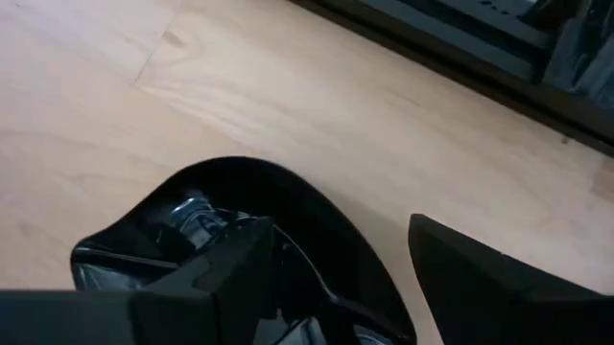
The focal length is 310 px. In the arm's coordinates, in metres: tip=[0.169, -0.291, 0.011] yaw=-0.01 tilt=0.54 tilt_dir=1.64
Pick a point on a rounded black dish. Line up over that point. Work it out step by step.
Rounded black dish: at (309, 213)
Spot straight below the gripper: (338, 227)
Gap right in the picture ≈ -0.011 m
Gap up in the picture ≈ 0.006 m
Picture right, in the arm's axes = (cos(yaw), sin(yaw)) = (cos(-0.01), sin(-0.01)) = (1.000, -0.010)
Picture up, in the arm's axes = (-sin(yaw), cos(yaw)) = (0.010, 1.000)
Move = gap right * picture right + gap up * picture up = -0.011 * (1.000, -0.010) + 0.006 * (0.010, 1.000) = (-0.011, 0.006) m
Goal = tip + move = (0.169, -0.291) + (-0.011, 0.006) = (0.158, -0.285) m
Distance to move = sqrt((-0.011)^2 + 0.006^2) = 0.013 m
Lined up before moving (within 0.02 m)? 0.013 < 0.02, so yes
